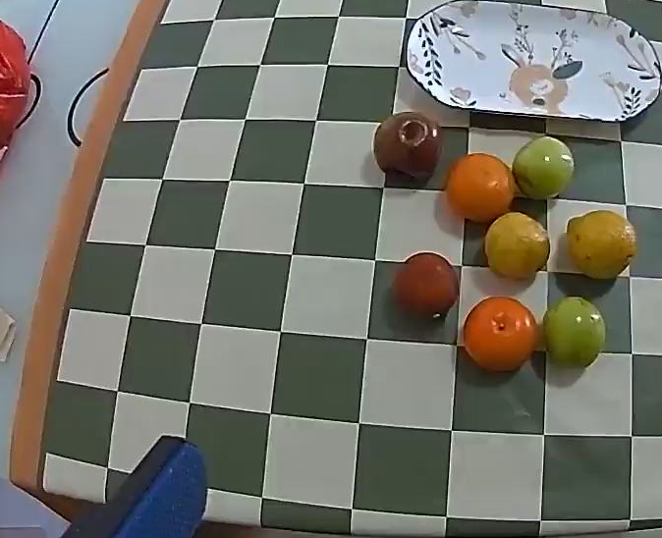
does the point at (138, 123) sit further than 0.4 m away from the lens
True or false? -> true
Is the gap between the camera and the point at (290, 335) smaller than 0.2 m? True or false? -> false
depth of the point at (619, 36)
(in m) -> 0.588
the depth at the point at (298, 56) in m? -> 0.665
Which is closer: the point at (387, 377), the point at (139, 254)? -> point at (387, 377)
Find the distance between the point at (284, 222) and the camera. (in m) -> 0.593
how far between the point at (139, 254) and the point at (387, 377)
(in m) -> 0.285
